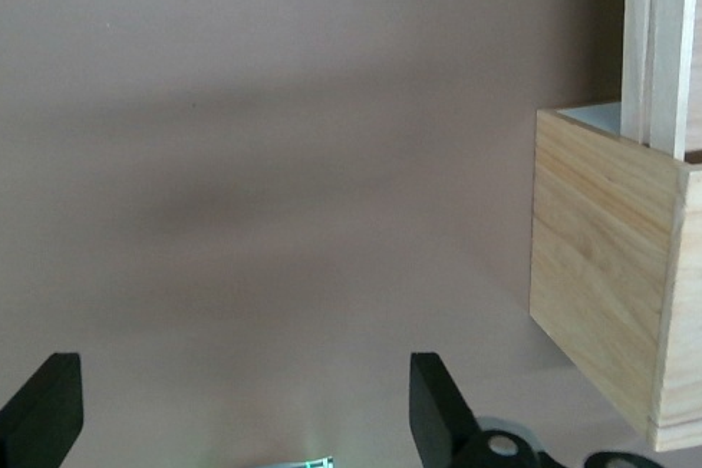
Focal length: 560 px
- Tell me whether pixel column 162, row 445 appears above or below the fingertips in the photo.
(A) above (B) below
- B
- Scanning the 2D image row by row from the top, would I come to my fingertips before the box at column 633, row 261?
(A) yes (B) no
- B
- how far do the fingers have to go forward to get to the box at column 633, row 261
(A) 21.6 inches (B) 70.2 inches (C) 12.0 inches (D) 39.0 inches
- C
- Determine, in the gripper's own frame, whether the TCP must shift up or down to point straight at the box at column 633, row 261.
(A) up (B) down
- B
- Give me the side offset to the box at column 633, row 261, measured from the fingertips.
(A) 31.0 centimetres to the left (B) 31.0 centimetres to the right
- B
